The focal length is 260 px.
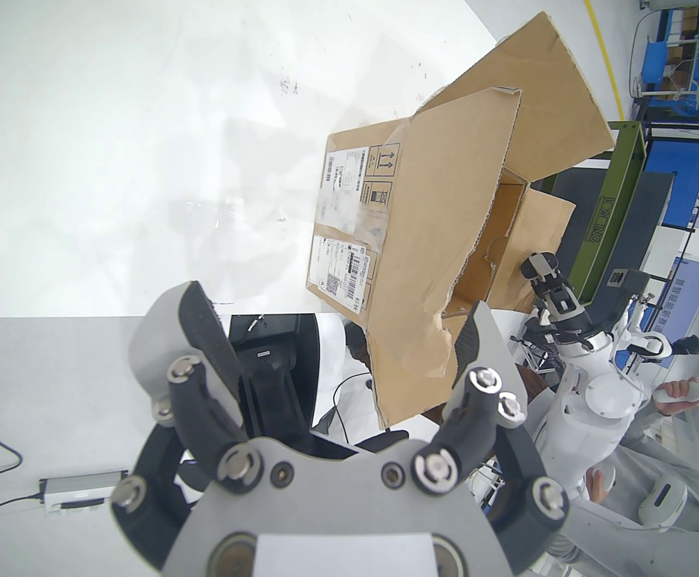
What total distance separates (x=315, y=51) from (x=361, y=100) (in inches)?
3.60

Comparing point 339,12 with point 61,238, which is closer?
point 61,238

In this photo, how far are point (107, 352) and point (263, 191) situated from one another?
2.879 ft

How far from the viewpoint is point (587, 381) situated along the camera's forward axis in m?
0.39

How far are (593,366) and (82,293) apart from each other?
70.8 cm

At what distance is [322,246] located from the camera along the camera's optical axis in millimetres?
391

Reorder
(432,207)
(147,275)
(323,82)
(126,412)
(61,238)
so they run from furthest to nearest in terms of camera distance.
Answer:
1. (126,412)
2. (323,82)
3. (147,275)
4. (61,238)
5. (432,207)

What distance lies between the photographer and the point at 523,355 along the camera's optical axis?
321.2 centimetres

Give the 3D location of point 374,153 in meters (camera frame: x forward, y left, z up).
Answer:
(0.280, -0.038, 0.149)

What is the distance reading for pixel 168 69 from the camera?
25.1 centimetres

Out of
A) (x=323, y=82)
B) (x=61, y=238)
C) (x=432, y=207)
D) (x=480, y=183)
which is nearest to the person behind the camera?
(x=480, y=183)

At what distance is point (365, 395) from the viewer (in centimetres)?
174.3

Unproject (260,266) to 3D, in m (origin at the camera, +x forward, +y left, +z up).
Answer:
(0.384, 0.118, 0.036)

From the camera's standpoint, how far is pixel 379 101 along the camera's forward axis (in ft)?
1.31

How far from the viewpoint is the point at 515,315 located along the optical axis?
2.92 m

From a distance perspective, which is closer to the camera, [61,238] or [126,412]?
[61,238]

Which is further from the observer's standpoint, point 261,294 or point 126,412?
point 126,412

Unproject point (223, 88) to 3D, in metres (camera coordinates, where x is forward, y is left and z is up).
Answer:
(0.284, 0.133, 0.231)

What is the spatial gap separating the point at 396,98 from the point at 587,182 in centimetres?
134.2

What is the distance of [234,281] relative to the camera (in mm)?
370

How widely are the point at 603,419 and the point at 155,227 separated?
0.70 m

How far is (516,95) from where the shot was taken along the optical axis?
0.15 metres

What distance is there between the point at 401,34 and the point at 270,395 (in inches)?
36.79
